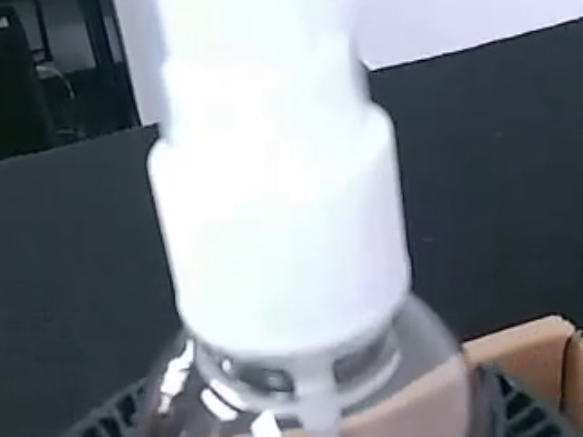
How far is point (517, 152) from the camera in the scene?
277 mm

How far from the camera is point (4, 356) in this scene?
228 mm

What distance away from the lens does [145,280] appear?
248 mm

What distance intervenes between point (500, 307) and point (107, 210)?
0.435 ft

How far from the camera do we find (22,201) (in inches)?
11.18

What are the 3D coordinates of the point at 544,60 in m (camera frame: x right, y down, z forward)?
(0.097, -0.060, 0.318)

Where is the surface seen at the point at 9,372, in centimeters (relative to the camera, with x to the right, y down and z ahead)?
(-7.8, 4.3, 22.3)

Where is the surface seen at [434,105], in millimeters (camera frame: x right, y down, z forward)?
(53, -42, 309)

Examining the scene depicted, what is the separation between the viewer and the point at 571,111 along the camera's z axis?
28.9 centimetres

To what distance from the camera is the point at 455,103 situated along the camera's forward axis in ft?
1.007

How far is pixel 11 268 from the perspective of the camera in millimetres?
257

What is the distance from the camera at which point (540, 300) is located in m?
0.228

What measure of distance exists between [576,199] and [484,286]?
0.150ft

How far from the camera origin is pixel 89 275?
0.251 m
